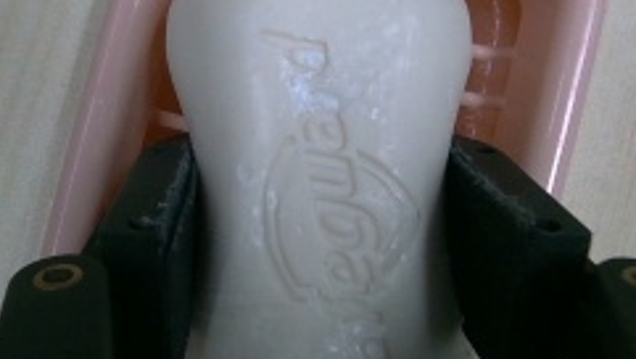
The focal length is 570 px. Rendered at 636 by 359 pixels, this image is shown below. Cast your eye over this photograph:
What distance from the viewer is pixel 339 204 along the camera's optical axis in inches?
2.90

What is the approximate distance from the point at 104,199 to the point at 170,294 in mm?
39

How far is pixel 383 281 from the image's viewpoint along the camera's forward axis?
74 millimetres

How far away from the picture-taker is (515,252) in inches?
2.81

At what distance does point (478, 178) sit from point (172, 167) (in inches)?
1.67

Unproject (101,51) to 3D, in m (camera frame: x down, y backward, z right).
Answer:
(-0.022, -0.096, -0.038)

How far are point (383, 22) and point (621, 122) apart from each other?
87mm

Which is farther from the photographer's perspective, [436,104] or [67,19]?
[67,19]

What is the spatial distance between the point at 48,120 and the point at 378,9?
0.280ft

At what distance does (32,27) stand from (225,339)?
9.1 centimetres

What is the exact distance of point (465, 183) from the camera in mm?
82

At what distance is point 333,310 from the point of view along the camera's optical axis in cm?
7.3

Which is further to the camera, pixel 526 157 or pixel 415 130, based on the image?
pixel 526 157

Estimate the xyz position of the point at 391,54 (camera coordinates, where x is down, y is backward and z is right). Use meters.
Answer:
(-0.017, -0.076, 0.010)

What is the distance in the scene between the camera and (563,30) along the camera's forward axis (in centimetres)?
10.2

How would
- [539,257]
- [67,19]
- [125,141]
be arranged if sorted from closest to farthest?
[539,257] → [125,141] → [67,19]

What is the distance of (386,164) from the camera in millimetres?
76

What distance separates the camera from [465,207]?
0.082m

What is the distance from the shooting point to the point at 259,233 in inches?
2.87

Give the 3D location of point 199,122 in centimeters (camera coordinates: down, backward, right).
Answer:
(-0.8, -7.8, -1.6)

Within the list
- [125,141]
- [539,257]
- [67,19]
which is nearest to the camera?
[539,257]

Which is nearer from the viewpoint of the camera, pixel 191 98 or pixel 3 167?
pixel 191 98

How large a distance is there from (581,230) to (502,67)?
0.050m
